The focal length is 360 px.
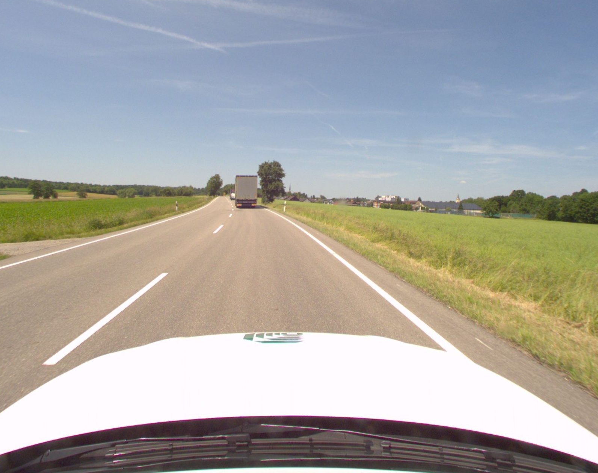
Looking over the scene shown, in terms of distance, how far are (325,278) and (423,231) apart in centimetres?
1553

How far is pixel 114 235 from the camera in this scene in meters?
14.1

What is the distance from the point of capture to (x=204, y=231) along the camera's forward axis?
15800 mm

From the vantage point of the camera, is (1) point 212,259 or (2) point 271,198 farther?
(2) point 271,198

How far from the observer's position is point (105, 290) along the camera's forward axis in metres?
5.94

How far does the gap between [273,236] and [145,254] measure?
5255 millimetres

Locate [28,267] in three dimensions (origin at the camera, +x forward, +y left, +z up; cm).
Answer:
(789, 617, -69)

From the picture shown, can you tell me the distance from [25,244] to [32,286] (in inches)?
300

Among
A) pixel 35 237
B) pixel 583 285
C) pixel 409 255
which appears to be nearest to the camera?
pixel 583 285

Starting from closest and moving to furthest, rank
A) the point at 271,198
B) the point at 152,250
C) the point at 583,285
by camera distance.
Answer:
the point at 583,285 < the point at 152,250 < the point at 271,198

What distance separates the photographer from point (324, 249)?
34.5ft

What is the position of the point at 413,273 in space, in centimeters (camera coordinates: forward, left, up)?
(746, -218, -68)

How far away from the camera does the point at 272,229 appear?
16673 mm

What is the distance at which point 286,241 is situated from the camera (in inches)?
480

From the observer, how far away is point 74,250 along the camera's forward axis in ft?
33.7

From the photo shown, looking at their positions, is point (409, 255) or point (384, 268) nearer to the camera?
point (384, 268)

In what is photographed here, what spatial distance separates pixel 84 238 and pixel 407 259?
1181 cm

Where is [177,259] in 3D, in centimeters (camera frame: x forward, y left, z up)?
(891, 304, -55)

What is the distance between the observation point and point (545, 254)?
13988 mm

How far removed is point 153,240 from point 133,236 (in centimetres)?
196

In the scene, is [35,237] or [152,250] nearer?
[152,250]

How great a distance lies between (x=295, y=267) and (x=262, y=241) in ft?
14.8

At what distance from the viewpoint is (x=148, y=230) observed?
53.5 feet
